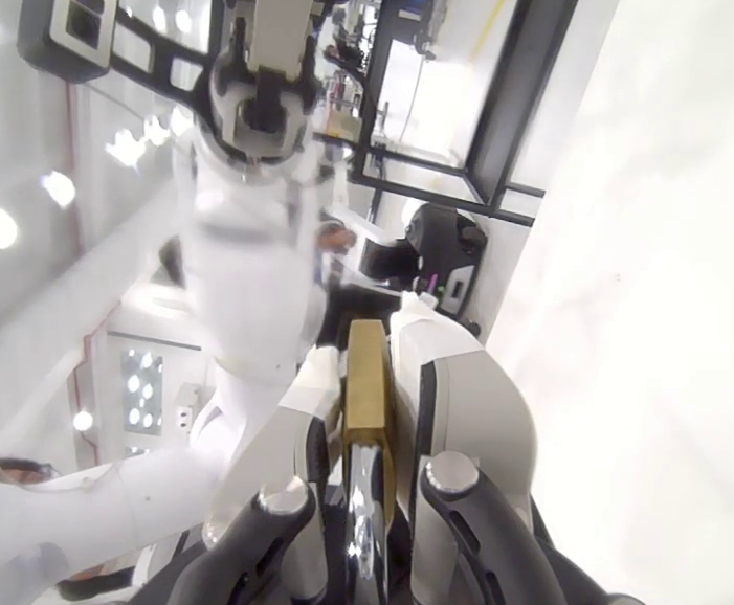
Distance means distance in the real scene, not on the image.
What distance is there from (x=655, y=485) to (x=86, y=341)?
5.424m

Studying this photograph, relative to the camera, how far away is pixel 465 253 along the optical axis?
2.306 meters

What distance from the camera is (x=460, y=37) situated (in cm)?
349.2

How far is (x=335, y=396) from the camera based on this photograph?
0.103 metres

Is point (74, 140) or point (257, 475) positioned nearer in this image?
point (257, 475)

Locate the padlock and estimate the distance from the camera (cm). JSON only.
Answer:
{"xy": [362, 407], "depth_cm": 9.8}

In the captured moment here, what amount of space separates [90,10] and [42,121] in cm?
503.4

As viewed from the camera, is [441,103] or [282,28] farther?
[441,103]

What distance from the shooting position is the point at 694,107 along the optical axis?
0.308m

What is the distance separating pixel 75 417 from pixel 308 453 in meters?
5.542

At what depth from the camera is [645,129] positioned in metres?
0.355

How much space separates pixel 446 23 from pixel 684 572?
412.5cm

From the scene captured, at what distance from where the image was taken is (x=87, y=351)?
489.0 cm

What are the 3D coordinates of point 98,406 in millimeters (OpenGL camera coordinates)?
(-2686, -1044, -4999)

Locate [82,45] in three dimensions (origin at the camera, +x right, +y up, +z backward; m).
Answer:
(-0.134, 0.121, -0.252)

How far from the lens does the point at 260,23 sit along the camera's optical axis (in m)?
0.214

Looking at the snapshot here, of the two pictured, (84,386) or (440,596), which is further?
(84,386)

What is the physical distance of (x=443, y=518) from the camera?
0.240 ft
